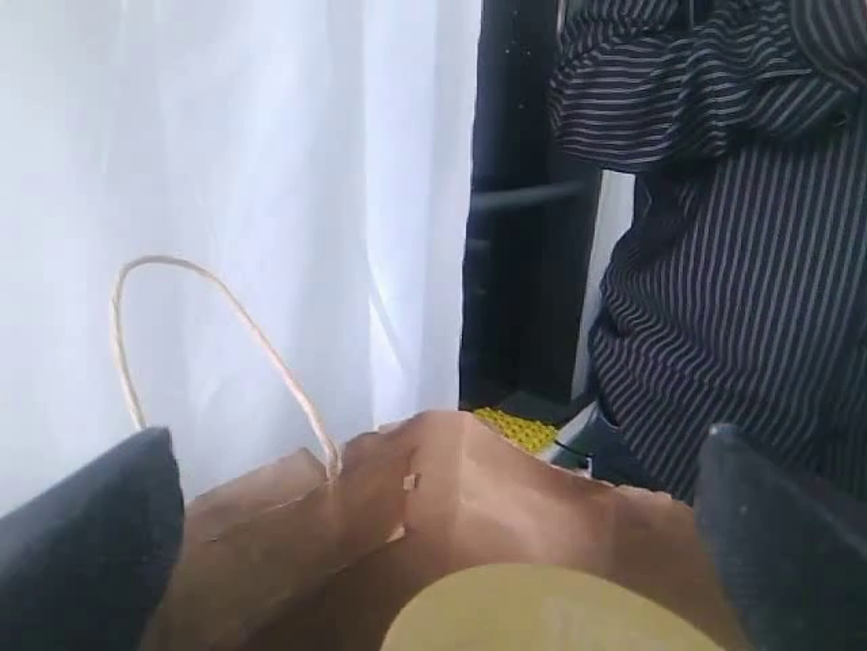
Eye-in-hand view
**With depth held fixed, what translation aligns the gripper with the bag seen at (305, 552) (centimeters)? A rough figure will do.**
Left by 5cm, then down by 10cm.

**Please tell me the depth of the bag seen at (305, 552) as seen from the camera. I need it in centimeters. A rough figure will do.**
24cm.

**What's the forward offset of the paper loop handle seen at (332, 453) from the fingertips along the tool axis (centimeters)? A rough figure will do.**
10cm.

**Checking alignment with the paper loop handle seen at (332, 453): does the arm go left or right?**
Left.

